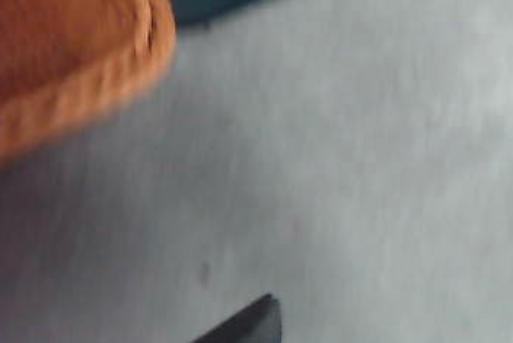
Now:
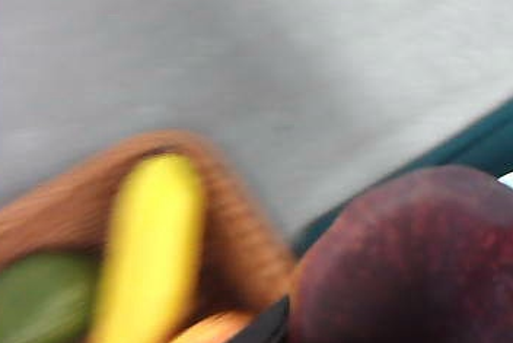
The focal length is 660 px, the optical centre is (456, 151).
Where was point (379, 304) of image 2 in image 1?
moved
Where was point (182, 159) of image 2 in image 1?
out of view
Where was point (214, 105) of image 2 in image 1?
out of view
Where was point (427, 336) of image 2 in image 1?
moved
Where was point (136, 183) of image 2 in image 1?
out of view
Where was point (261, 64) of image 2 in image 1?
out of view
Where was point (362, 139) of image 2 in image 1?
out of view
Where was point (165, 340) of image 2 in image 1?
out of view
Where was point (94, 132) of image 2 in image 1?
out of view
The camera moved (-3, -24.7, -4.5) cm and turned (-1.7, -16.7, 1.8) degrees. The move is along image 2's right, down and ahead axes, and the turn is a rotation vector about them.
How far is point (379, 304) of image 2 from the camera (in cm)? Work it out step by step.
In image 1: it moved, so can't triangulate
Depth by eye ≈ 9.3 cm
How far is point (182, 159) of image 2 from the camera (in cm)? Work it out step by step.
In image 1: out of view, so can't triangulate
Depth by eye ≈ 38.4 cm
